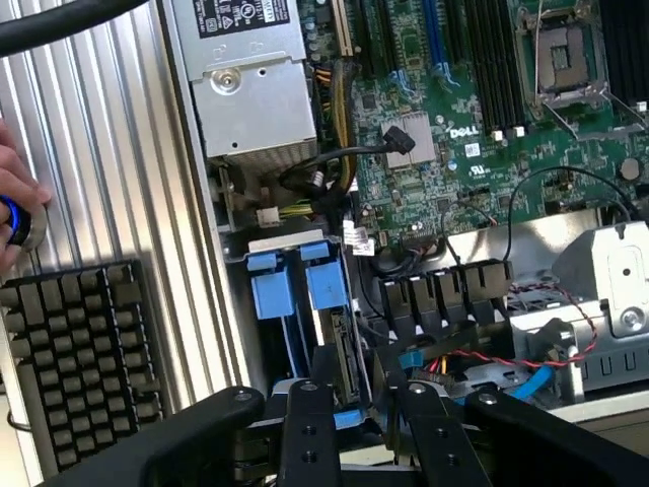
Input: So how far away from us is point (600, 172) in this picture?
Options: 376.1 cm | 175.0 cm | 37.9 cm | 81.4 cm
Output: 37.9 cm
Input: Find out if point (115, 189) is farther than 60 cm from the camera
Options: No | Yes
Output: No
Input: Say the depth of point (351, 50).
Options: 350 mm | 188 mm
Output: 350 mm
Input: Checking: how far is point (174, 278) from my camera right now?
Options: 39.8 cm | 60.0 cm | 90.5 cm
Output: 39.8 cm
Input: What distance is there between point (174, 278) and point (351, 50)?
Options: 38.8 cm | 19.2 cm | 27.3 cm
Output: 27.3 cm
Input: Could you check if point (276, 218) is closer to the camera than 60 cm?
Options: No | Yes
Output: Yes
